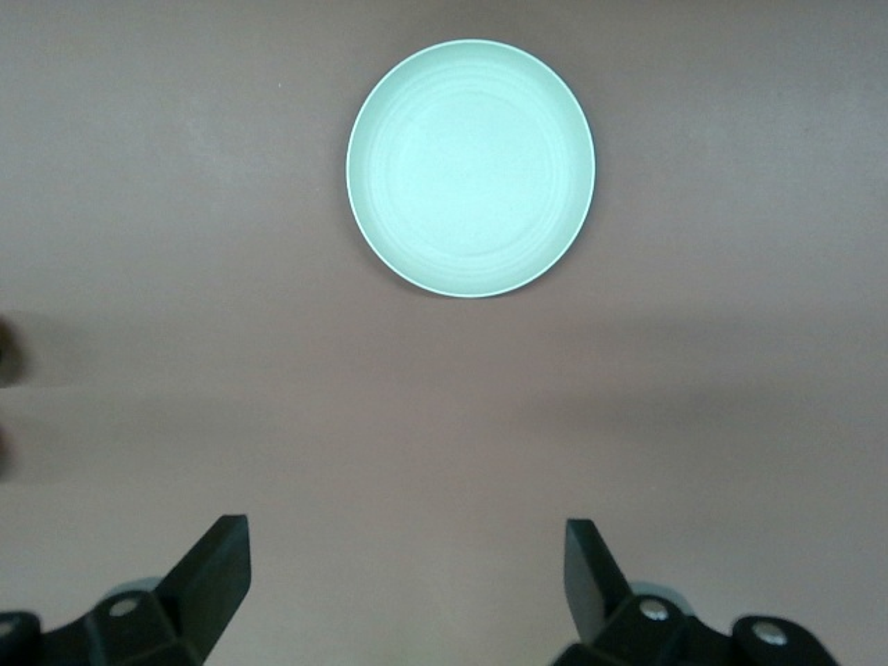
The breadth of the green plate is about 9.0in.
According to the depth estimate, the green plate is 19.9in from the camera.
